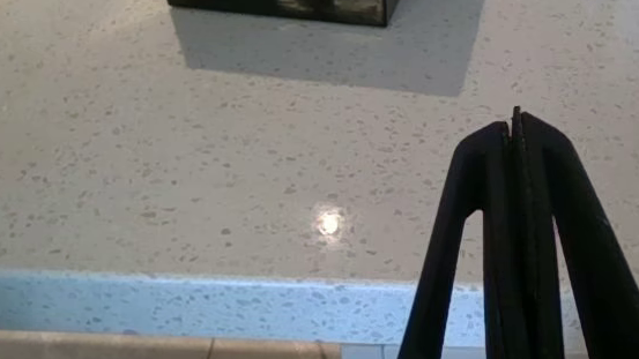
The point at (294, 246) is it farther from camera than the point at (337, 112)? no
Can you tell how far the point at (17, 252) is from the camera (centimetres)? The depth is 30.5 cm.
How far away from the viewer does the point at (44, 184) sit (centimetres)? I'd estimate 33.2 cm.
